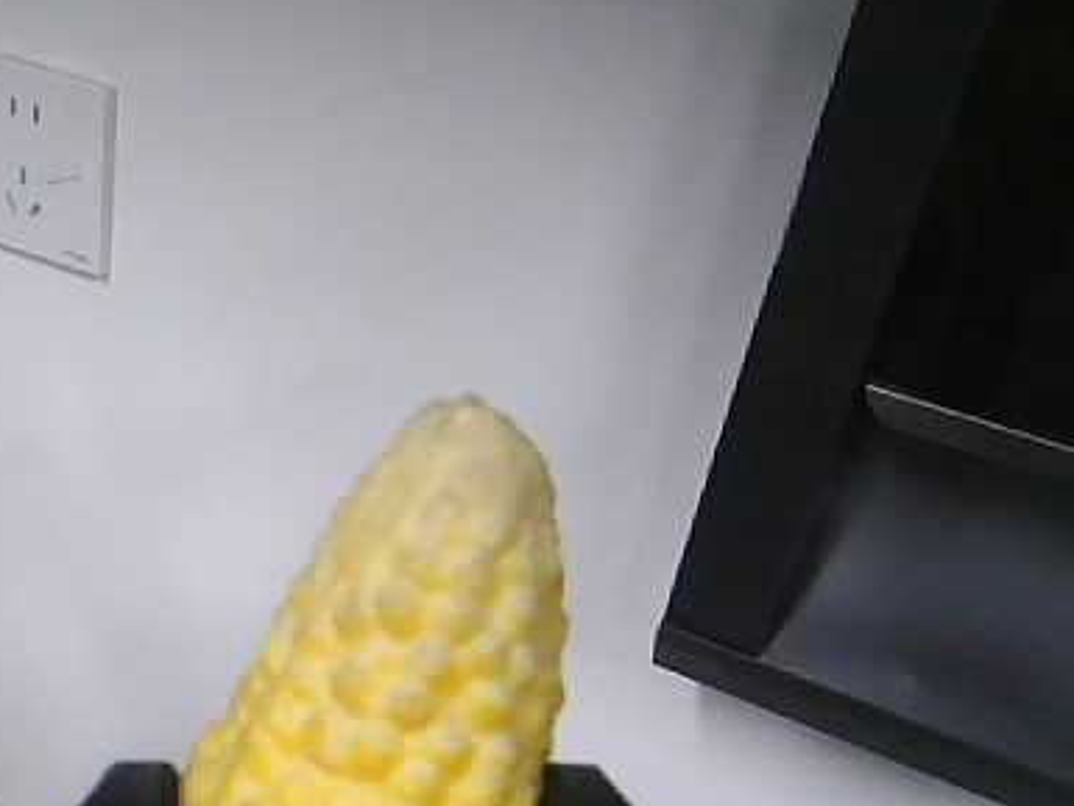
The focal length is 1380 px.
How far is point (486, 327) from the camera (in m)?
0.567
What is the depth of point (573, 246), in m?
0.537
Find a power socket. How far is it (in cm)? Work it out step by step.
Pixel: (32, 160)
Edges: (26, 257), (35, 65)
Size in the image = sqrt((35 - 26)^2 + (257 - 65)^2) = 192 px
Real size ≈ 8.9 cm
Depth = focal length * real size / size in the image = 1380 * 8.9 / 192 = 64.0 cm
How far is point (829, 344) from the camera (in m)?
0.428
